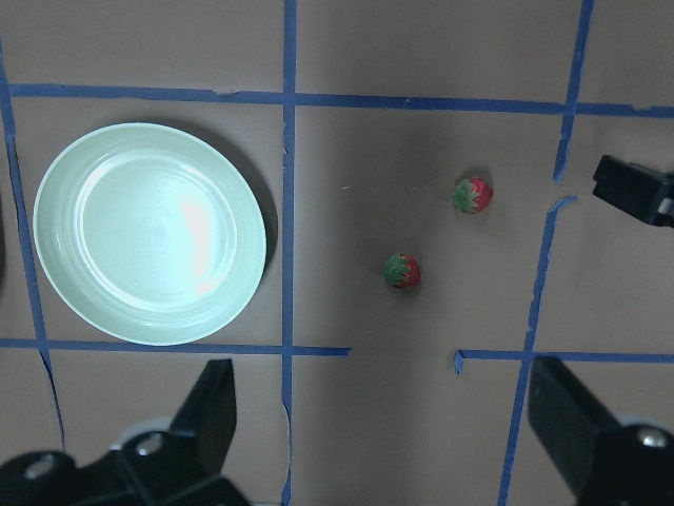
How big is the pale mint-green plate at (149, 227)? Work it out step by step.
Actual size ≈ 19.5 cm
Edges: (35, 234), (263, 234)
Size in pixels = 263 − 35 = 228 px
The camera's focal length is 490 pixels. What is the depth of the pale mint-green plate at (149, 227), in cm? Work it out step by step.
Distance from the camera = focal length × actual size ÷ size in pixels = 490 × 19.5 ÷ 228 = 41.9 cm
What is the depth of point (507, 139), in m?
0.42
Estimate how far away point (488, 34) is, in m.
0.40
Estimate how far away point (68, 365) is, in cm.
48.4
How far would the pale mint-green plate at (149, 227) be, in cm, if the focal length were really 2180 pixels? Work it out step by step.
Distance from the camera = focal length × actual size ÷ size in pixels = 2180 × 19.5 ÷ 228 = 186.4 cm
